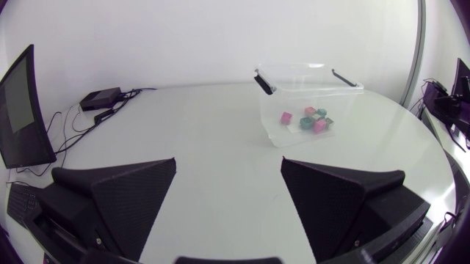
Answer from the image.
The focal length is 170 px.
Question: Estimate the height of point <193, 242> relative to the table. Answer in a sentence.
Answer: It's 0.0 cm up.

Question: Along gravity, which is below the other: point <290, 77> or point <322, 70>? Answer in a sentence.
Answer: Point <290, 77> is lower.

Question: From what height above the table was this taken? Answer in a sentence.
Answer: It's 31.6 cm up.

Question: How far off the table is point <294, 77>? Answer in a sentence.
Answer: It's 13.3 cm up.

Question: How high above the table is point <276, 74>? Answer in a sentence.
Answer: It's 14.7 cm up.

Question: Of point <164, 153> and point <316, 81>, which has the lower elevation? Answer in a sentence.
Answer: Point <164, 153> is lower.

